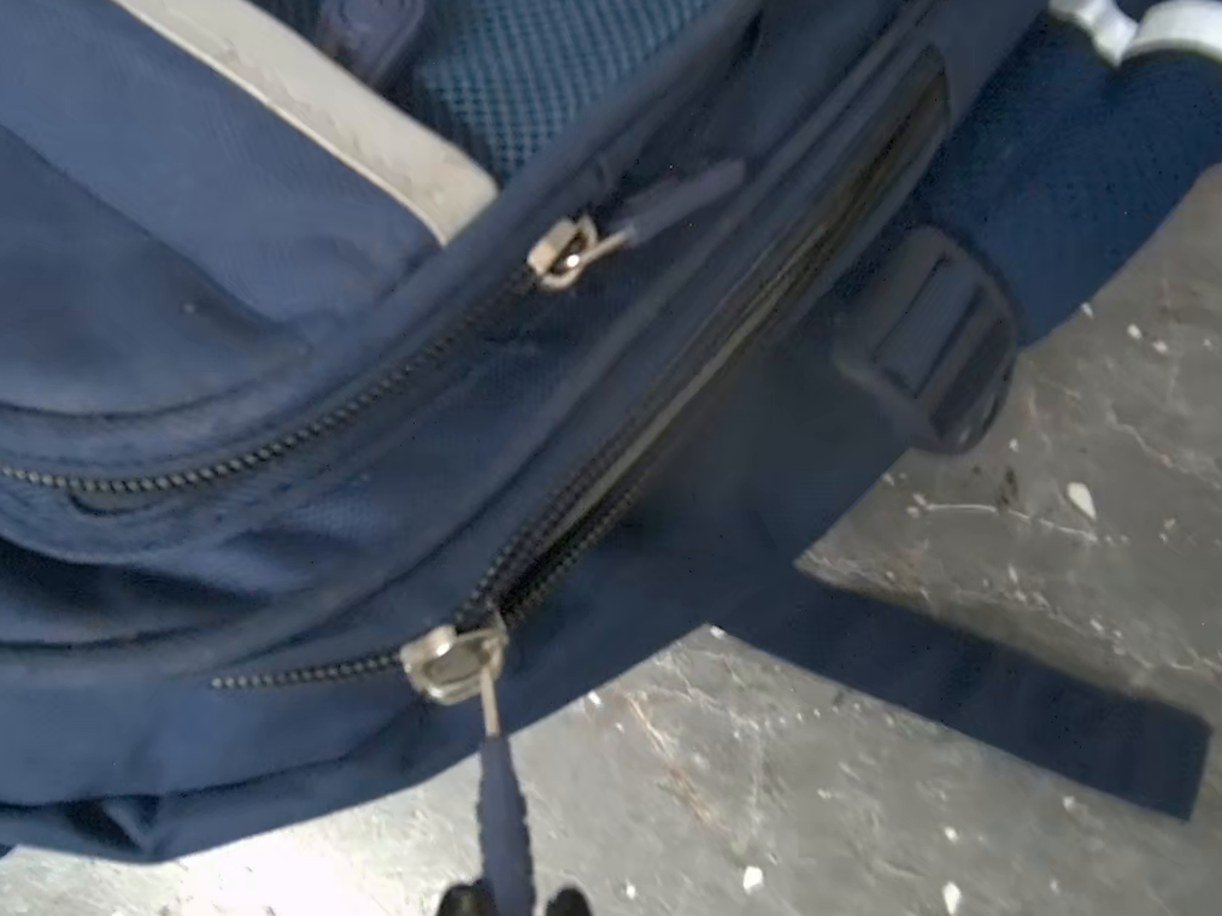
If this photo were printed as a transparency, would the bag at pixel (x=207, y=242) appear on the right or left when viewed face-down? right
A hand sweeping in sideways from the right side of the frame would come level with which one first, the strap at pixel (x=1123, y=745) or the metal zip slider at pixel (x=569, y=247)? the strap
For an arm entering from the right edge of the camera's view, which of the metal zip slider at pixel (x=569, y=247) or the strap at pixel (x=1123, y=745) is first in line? the strap
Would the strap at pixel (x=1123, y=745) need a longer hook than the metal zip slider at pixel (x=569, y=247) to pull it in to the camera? yes
